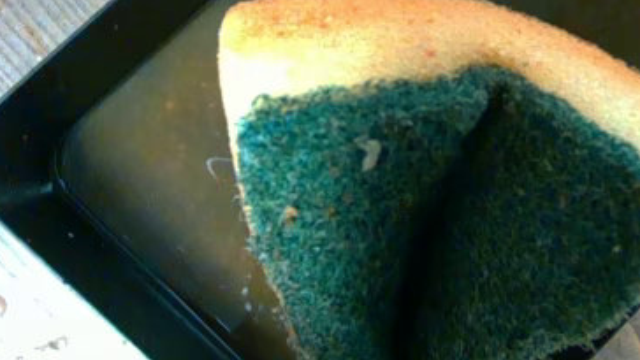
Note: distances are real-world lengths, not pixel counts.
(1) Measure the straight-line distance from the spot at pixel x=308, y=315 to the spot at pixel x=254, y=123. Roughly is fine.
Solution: 2 centimetres.
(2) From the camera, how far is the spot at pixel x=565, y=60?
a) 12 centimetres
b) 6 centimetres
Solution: b
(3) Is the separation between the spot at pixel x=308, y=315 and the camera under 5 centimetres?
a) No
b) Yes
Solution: a
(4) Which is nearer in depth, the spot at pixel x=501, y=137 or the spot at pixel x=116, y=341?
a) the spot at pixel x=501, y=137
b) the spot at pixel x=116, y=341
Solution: a
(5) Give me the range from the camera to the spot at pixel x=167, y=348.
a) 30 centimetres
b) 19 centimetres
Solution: b
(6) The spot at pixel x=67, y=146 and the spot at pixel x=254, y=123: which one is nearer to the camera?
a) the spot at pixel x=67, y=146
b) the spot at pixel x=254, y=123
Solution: b
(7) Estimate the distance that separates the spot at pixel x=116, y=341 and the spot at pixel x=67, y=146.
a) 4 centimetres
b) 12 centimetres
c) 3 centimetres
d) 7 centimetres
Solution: d
